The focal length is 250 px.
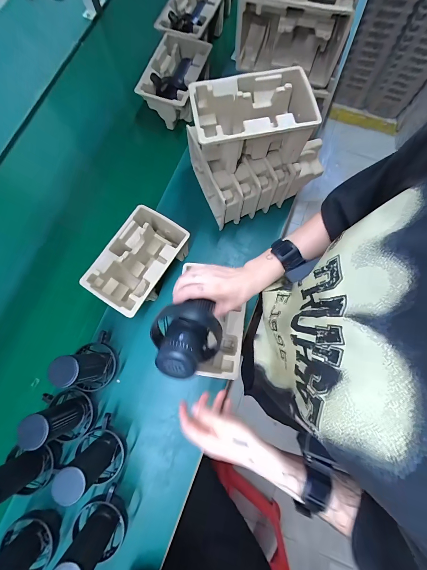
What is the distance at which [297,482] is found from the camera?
1.053 feet

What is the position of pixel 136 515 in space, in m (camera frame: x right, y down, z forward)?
(-0.163, 0.487, 0.532)

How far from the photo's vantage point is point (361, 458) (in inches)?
7.84

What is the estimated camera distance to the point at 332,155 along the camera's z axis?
148.6 cm

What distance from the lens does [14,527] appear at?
48.2 centimetres

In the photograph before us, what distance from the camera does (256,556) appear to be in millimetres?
661

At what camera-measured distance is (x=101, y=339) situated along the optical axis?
1.833 ft

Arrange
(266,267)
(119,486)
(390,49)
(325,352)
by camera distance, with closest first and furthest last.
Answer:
(325,352) < (266,267) < (119,486) < (390,49)

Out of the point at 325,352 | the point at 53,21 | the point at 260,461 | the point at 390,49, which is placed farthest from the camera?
the point at 390,49

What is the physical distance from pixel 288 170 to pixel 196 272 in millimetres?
354

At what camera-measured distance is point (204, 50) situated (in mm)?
683

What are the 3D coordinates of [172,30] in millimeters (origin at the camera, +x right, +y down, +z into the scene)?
(-113, -709, 699)

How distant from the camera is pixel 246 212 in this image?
650mm

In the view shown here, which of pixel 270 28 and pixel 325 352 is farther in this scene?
pixel 270 28

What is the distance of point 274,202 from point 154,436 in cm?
63.8

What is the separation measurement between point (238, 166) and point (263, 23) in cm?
31.8

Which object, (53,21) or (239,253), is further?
(53,21)

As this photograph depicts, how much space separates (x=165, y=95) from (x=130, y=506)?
0.973 m

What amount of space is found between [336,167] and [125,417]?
164.0 cm

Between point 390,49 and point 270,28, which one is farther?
point 390,49

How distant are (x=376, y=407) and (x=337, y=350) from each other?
0.057 metres

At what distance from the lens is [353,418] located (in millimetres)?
206

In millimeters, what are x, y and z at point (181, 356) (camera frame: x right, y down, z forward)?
(-38, 85, 301)
